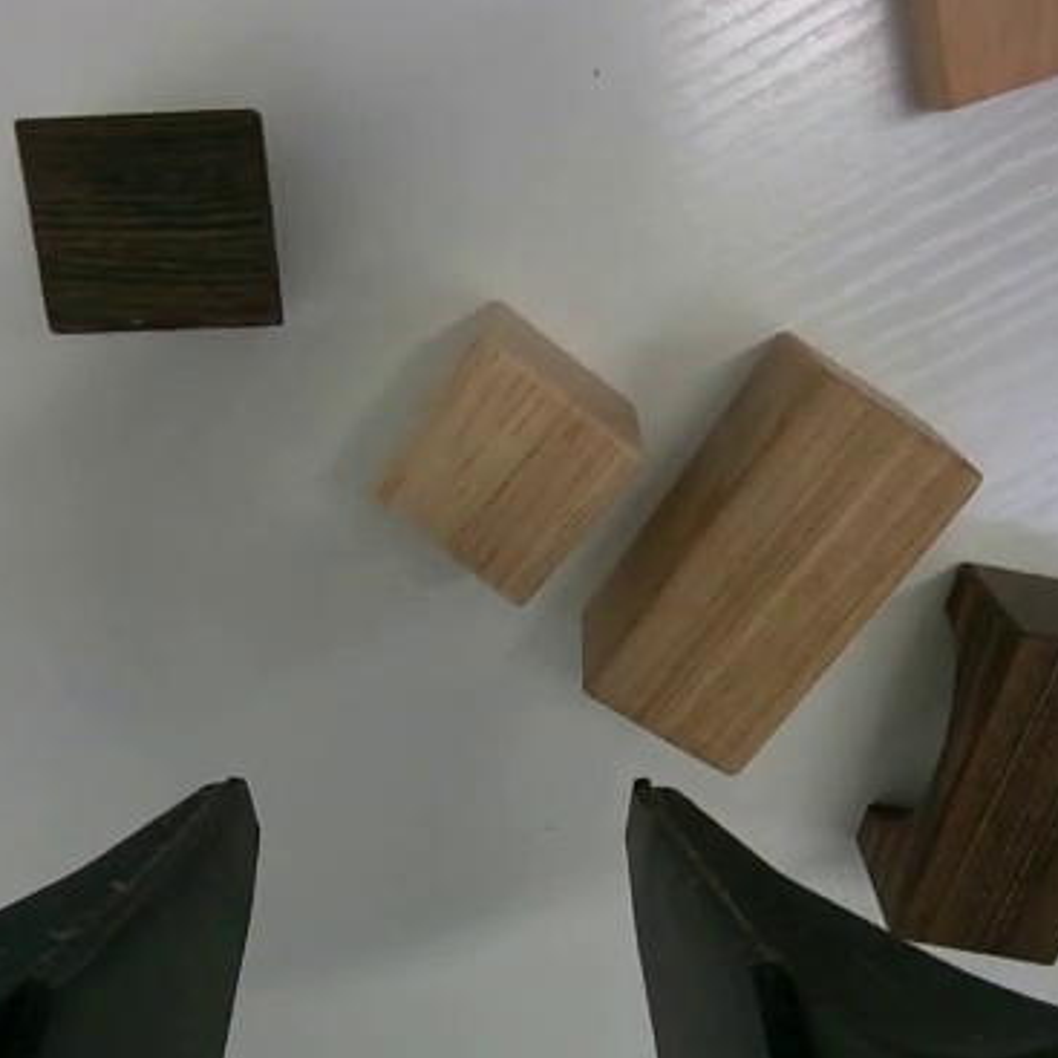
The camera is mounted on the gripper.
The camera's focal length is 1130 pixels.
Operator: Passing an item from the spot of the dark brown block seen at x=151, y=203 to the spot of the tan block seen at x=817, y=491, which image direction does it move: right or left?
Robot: right
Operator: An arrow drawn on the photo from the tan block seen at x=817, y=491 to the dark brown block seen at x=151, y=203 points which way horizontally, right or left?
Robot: left
